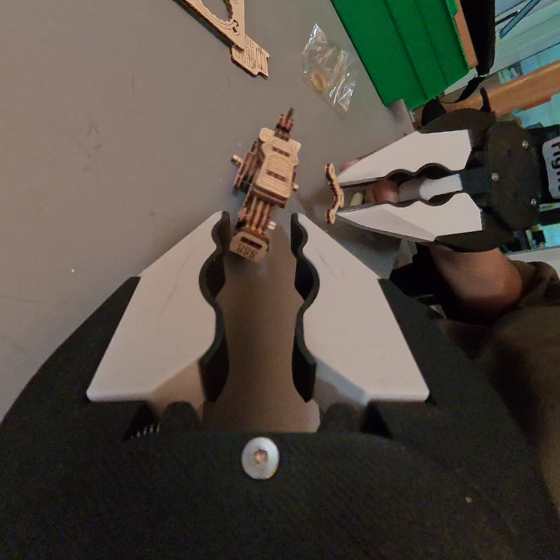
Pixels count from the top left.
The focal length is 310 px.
**Question:** Determine whether the partly built wooden model at (x=272, y=178) is located at a distance greater than 9.1 cm from the camera. (yes/no)
**Answer:** Yes.

**Question:** Give me the direct distance from the plastic bag at (x=328, y=72) to the partly built wooden model at (x=272, y=178). Measure in centimeters. Reply in plain English.
**Answer:** Measured point to point, the plastic bag at (x=328, y=72) and the partly built wooden model at (x=272, y=178) are 21.3 cm apart.

**Question:** how far apart the grey table at (x=13, y=194) and the surface at (x=477, y=75)
Measure in centimeters. Reply in plain English.
**Answer:** Measured in 3D, the distance from the grey table at (x=13, y=194) to the surface at (x=477, y=75) is 185.0 cm.

**Question:** Say the depth of the surface at (x=477, y=75). Measure in centimeters. Reply in plain English.
**Answer:** The distance between the lens and the surface at (x=477, y=75) is 137.2 cm.

**Question:** between the grey table at (x=13, y=194) and the plastic bag at (x=328, y=72) which is further from camera
Reply in plain English.
**Answer:** Of the grey table at (x=13, y=194) and the plastic bag at (x=328, y=72), the one farther from the camera is the plastic bag.

**Question:** How far does the surface at (x=545, y=12) lie from the point of view of this shot? Measure in centimeters. Reply in plain English.
**Answer:** The distance between the camera and the surface at (x=545, y=12) comes out to 431.5 cm.

**Question:** Can you tell if the surface at (x=373, y=96) is closer to the camera than the surface at (x=237, y=93)? (yes/no)
**Answer:** No.

**Question:** Which one's further back, the surface at (x=239, y=137) or the surface at (x=174, y=232)? Reply in plain English.
**Answer:** Comparing the surface at (x=239, y=137) with the surface at (x=174, y=232), the object at greater depth is the surface at (x=239, y=137).

